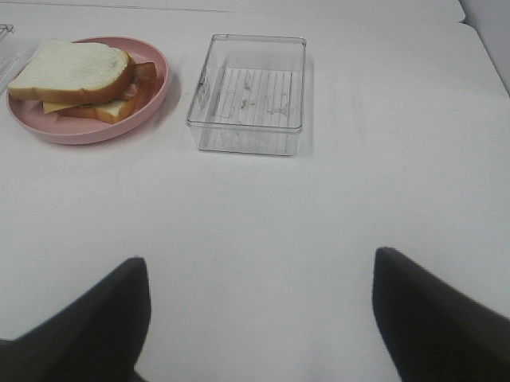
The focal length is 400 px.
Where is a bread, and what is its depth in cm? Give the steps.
Position in the image: (78, 73)
Edges: (25, 68), (132, 77)
Size in pixels = sqrt((132 - 25)**2 + (77 - 68)**2) = 107 px
Physical size ~ 13.2 cm
Distance = focal length * physical size / size in pixels = 400 * 13.2 / 107 = 49.3 cm
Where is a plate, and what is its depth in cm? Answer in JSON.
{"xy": [53, 127], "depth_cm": 50.6}
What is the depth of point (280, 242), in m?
0.40
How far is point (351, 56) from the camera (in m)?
0.61
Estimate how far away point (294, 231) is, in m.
0.41
